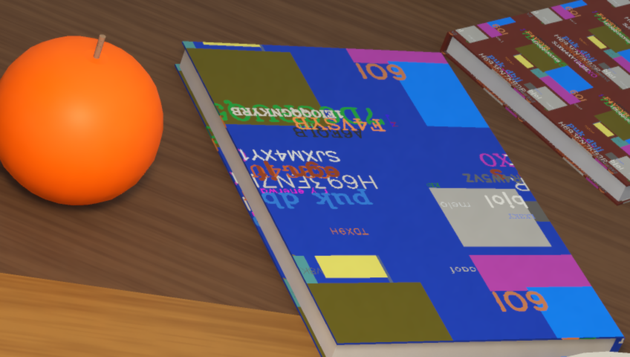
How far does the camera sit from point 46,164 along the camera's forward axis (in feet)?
2.87

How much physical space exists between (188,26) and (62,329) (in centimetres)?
23.8

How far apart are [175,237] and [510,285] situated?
14.1 cm

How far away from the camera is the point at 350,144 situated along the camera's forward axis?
3.217ft

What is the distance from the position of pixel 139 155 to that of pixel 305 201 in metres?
0.09

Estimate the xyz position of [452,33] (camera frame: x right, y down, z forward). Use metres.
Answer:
(0.067, -0.070, 1.088)

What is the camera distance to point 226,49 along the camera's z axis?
1011mm

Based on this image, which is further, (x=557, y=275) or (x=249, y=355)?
(x=557, y=275)

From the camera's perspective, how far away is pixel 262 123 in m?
0.97

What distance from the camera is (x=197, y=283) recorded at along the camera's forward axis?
89.6 centimetres

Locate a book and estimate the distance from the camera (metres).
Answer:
(391, 205), 0.953 metres

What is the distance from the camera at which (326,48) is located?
1.04 metres

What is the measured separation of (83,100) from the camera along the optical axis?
870mm

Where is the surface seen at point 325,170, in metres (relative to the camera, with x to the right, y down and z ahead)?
(0.005, -0.003, 0.959)

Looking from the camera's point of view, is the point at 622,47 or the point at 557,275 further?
the point at 622,47

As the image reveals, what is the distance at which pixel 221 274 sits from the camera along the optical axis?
0.91m

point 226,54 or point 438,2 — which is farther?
point 438,2

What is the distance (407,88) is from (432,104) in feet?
0.05
